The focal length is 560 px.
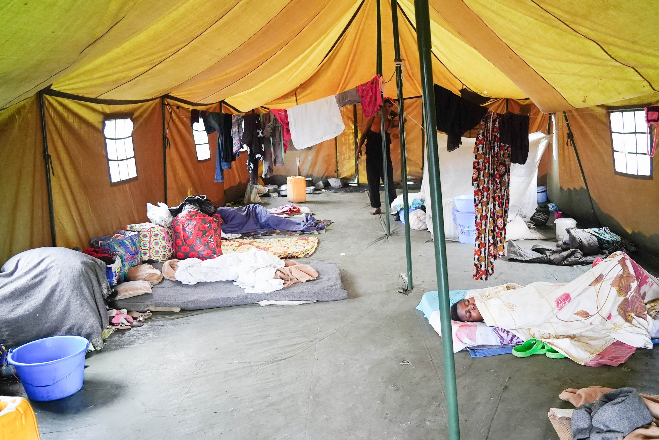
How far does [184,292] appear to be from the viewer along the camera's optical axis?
527 centimetres

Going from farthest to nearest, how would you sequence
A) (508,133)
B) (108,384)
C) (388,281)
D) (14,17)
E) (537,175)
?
(537,175), (388,281), (508,133), (108,384), (14,17)

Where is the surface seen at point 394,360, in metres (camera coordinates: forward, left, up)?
(3.77, -0.44, -0.95)

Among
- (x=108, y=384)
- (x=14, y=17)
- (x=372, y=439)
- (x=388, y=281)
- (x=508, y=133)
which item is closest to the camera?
(x=14, y=17)

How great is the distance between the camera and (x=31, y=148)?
4.98 m

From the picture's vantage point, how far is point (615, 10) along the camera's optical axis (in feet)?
9.83

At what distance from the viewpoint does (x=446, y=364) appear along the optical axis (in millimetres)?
2382

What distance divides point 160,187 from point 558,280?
5425 millimetres

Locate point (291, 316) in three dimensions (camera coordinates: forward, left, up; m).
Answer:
(4.75, 0.31, -0.81)

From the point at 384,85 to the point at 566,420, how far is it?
5327 mm

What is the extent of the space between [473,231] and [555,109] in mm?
1815

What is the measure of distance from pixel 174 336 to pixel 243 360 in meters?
0.83

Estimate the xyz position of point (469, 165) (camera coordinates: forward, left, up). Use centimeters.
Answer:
(790, -200, 78)

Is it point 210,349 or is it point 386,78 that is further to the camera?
point 386,78

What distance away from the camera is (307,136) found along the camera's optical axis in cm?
773

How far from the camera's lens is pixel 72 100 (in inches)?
220

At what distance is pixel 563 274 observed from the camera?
5409 mm

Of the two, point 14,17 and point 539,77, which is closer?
point 14,17

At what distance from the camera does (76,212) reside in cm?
562

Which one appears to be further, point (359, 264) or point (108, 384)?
point (359, 264)

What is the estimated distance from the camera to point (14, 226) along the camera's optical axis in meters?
4.67

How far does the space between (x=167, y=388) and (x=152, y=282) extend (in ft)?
6.57

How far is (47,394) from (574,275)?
4.52 m
